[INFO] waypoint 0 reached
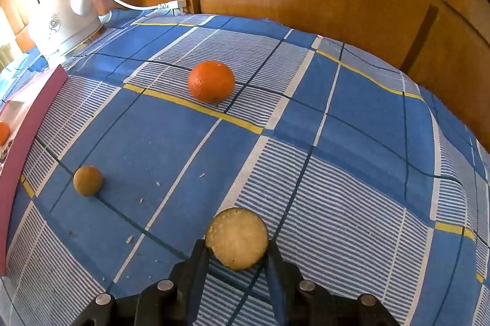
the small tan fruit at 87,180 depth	124 mm
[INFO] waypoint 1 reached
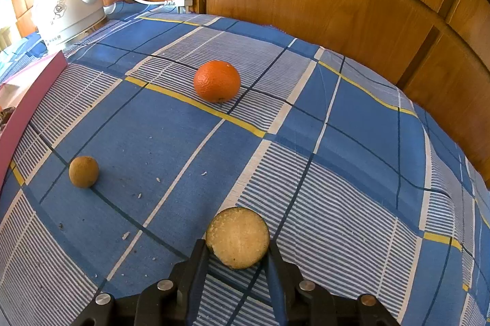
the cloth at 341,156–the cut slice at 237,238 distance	117 mm
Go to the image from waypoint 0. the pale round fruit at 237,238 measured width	34 mm
